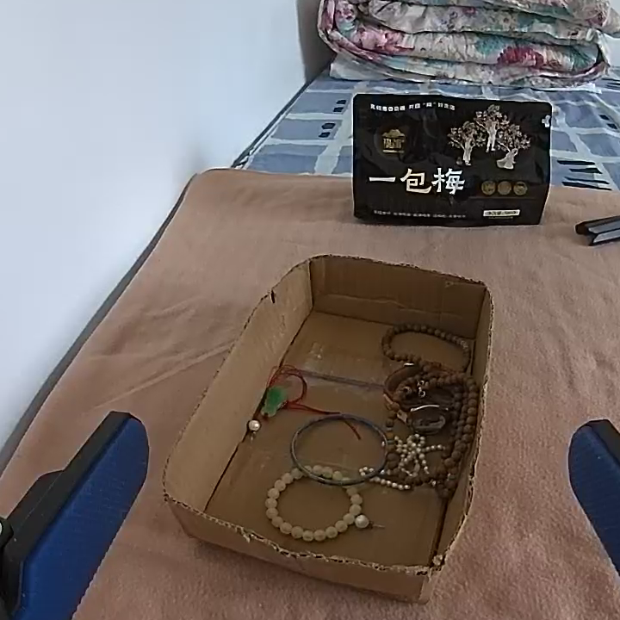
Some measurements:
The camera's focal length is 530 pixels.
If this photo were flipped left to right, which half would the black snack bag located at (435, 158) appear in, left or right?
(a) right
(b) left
(b)
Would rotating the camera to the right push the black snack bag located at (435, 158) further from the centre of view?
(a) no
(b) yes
(a)
